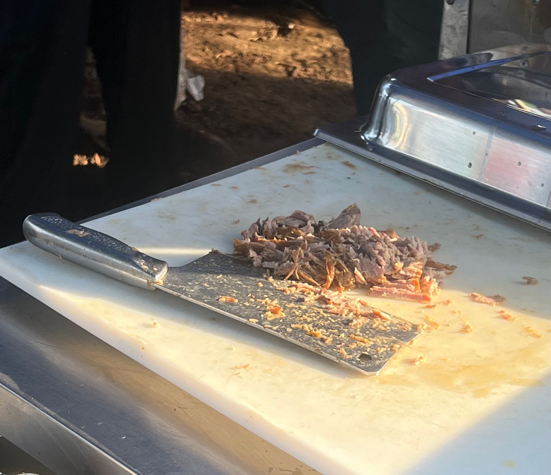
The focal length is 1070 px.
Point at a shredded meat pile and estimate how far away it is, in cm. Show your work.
Pixel: (344, 255)
Edges: (234, 240), (450, 273)
Size in the image = √((450 - 234)² + (273 - 240)²) = 219 px
Actual size ≈ 17.7 cm
Depth = focal length × actual size / size in the image = 1070 × 17.7 / 219 = 86.5 cm
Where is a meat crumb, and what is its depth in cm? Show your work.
Pixel: (487, 299)
Edges: (469, 296), (504, 300)
Size in the image = √((504 - 469)² + (300 - 296)²) = 35 px
Actual size ≈ 2.8 cm
Depth = focal length × actual size / size in the image = 1070 × 2.8 / 35 = 85.6 cm
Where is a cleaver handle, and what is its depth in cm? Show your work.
Pixel: (93, 250)
Edges: (23, 221), (163, 277)
Size in the image = √((163 - 23)² + (277 - 221)²) = 151 px
Actual size ≈ 11.7 cm
Depth = focal length × actual size / size in the image = 1070 × 11.7 / 151 = 82.9 cm
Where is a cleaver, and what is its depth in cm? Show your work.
Pixel: (229, 292)
Edges: (22, 226), (394, 350)
Size in the image = √((394 - 22)² + (350 - 226)²) = 392 px
Actual size ≈ 29.7 cm
Depth = focal length × actual size / size in the image = 1070 × 29.7 / 392 = 81.1 cm
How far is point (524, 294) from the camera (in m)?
0.86
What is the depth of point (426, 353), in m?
0.77
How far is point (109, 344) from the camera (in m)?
0.80
